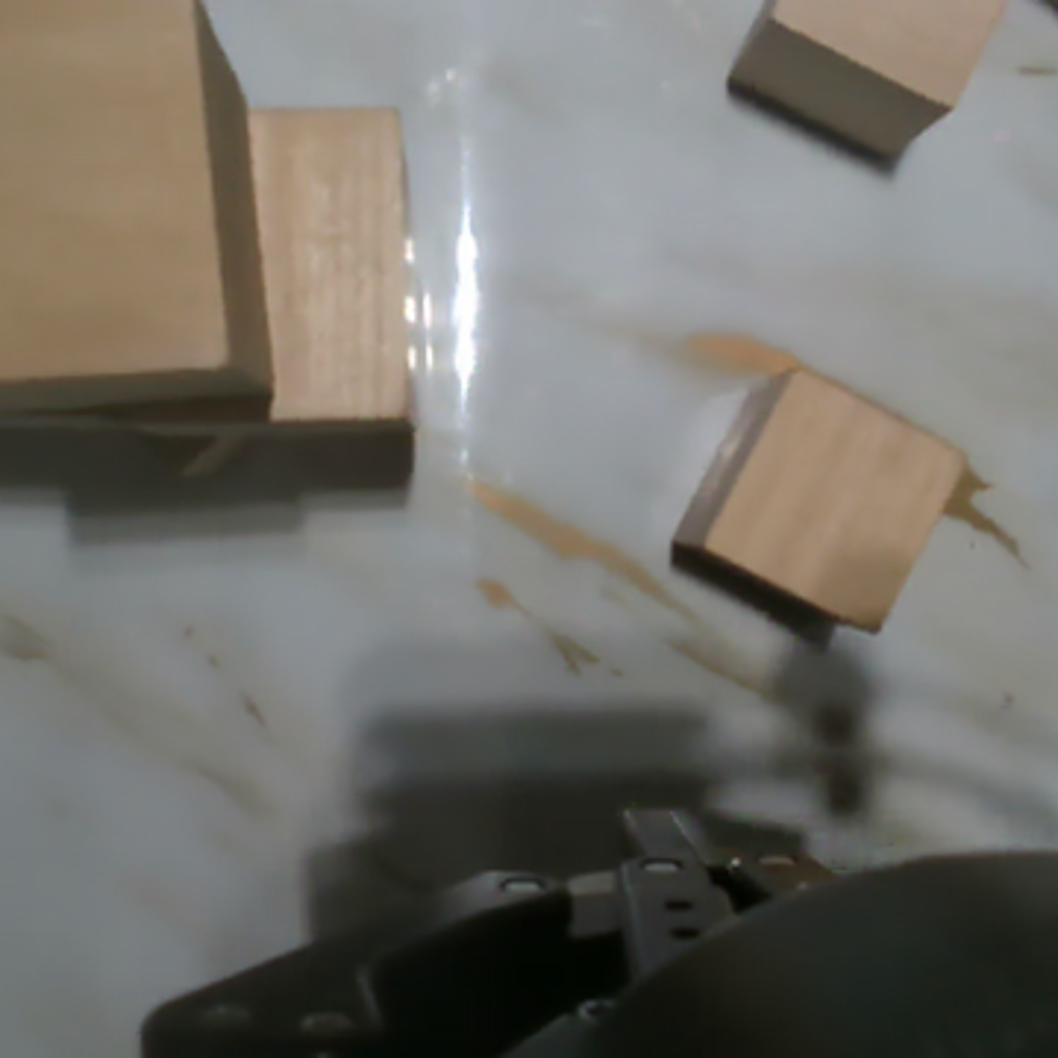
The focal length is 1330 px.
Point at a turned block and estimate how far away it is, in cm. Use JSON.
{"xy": [865, 63], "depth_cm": 32.2}
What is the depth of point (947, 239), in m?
0.372
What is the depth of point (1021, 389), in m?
0.373
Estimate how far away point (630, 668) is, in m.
0.375
